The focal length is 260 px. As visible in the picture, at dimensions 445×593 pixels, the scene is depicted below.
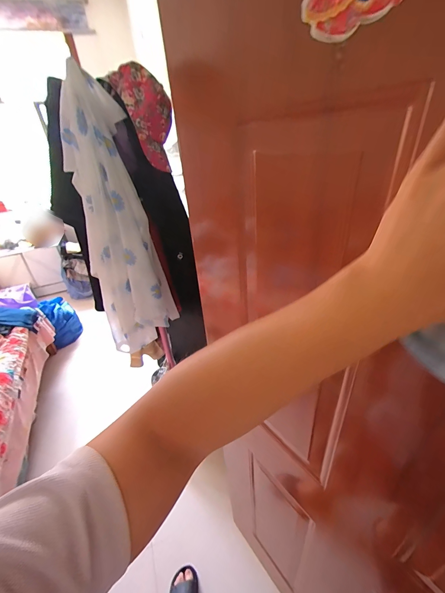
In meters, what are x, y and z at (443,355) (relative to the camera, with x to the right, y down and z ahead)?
(0.157, 0.042, 0.187)

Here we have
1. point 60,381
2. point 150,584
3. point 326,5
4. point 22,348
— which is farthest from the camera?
point 60,381

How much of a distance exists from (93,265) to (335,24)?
855 mm

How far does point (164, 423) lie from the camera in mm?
245

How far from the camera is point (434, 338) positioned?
7.46 inches

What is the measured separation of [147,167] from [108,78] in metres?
0.232

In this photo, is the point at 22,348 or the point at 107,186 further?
the point at 22,348

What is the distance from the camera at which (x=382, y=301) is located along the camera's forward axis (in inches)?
7.12

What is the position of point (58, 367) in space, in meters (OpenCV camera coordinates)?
(-1.362, 0.589, 2.185)

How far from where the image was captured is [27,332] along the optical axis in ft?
5.833

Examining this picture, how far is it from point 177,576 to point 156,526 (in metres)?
1.223

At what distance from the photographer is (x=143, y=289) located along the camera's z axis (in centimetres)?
85.3

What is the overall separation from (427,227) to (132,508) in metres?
0.308

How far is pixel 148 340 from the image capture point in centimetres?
100.6

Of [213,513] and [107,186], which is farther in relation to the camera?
[213,513]

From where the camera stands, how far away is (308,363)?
0.692 ft

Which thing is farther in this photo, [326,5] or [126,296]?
[126,296]

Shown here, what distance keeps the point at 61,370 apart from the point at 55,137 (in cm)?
196.6

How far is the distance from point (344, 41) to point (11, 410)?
5.941ft

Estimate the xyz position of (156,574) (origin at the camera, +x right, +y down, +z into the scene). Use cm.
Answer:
(-26.2, 109.7, 103.8)

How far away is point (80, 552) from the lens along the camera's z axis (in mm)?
183

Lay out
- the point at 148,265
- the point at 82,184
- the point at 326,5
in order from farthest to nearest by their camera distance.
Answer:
the point at 148,265, the point at 82,184, the point at 326,5

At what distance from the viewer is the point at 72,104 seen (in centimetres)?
64.7
